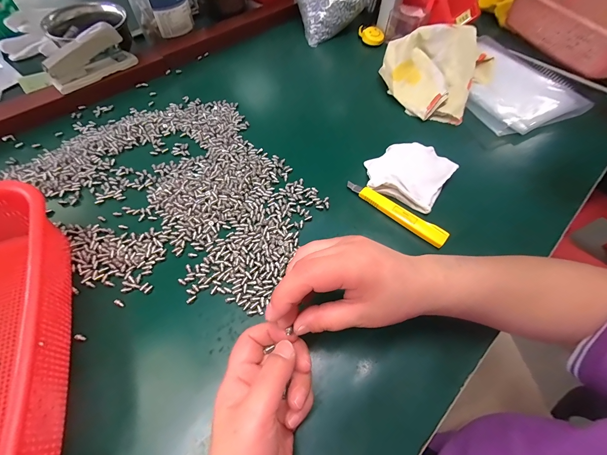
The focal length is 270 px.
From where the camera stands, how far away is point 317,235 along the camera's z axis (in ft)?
1.05

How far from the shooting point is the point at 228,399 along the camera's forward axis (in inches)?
7.28

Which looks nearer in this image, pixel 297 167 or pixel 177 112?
pixel 177 112

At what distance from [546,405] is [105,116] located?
0.84 m

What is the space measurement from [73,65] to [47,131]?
0.10 m

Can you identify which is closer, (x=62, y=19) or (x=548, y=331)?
(x=548, y=331)

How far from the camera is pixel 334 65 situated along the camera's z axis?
0.64 meters

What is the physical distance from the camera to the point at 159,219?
0.32 m

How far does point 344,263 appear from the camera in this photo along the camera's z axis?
180 millimetres

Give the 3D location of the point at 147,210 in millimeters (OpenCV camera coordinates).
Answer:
(-190, -20, 329)

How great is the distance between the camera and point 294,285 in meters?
0.18

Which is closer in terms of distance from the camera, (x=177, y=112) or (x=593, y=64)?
(x=177, y=112)

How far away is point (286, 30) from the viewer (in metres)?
0.75

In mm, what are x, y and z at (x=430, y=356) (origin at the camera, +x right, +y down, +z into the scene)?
(123, 125, 262)

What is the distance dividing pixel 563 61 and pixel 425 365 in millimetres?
670

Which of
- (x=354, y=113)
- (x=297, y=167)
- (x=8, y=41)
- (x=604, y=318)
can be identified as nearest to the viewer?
(x=604, y=318)

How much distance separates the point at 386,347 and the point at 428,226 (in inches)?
5.88

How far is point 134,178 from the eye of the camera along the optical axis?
0.35 m

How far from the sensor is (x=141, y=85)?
0.46 metres

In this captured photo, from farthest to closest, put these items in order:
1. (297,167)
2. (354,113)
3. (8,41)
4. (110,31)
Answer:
(297,167) > (354,113) > (8,41) > (110,31)

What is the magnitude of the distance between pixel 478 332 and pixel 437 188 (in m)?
0.17

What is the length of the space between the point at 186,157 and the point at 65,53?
0.23m

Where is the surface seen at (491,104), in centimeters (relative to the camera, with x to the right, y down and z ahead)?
(30.3, -19.9, 43.5)
